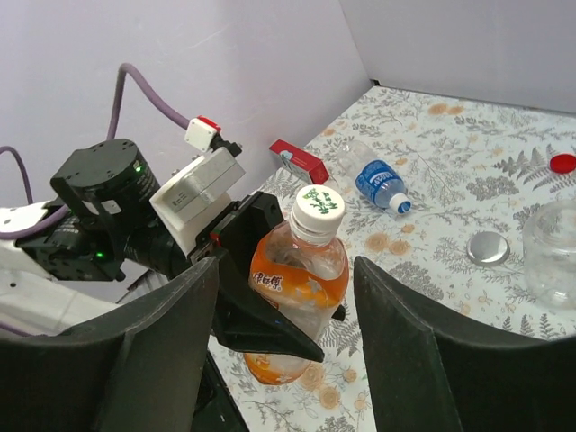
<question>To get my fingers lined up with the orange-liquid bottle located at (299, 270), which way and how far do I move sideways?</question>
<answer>0.8 cm to the right.</answer>
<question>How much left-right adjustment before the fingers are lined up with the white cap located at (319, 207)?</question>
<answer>1.8 cm to the right.</answer>
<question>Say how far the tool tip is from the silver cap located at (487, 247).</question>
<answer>43.8 cm.</answer>
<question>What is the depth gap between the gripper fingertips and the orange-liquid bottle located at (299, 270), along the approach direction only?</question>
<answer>4.3 cm.</answer>
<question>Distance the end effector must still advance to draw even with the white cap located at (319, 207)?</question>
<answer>5.3 cm.</answer>
